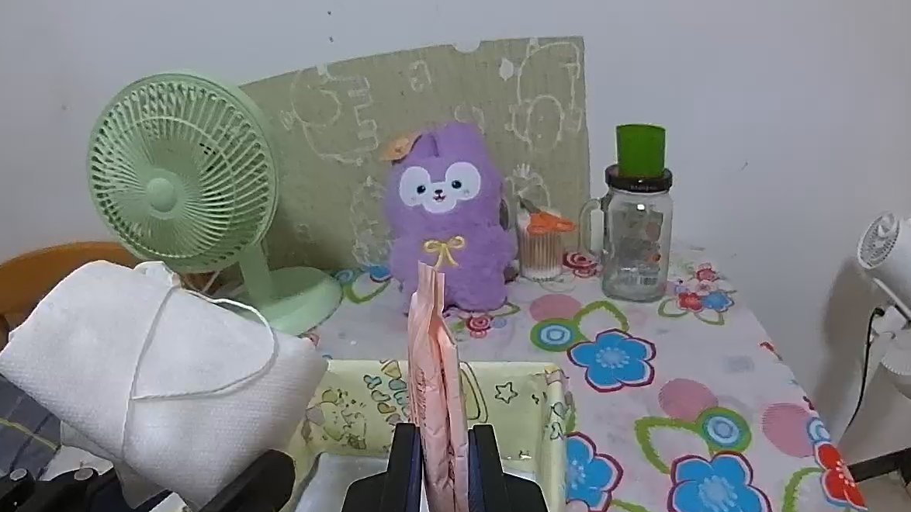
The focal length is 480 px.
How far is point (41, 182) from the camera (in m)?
0.615
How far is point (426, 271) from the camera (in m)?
0.139
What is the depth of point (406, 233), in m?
0.514
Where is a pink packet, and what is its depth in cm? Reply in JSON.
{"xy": [438, 401], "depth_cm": 12.7}
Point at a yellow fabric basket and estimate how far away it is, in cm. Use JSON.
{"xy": [524, 401], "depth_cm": 28.9}
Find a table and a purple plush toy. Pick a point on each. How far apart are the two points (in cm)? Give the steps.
Table: pixel (741, 378), depth ≈ 36.6 cm
Purple plush toy: pixel (450, 219), depth ≈ 49.6 cm
Offset across the image ≈ 30.4 cm
Depth offset = 49.6 − 36.6 = 13.0 cm
Straight-line distance = √(offset across the image² + depth offset²) = √(30.4² + 13.0²) = 33.1 cm
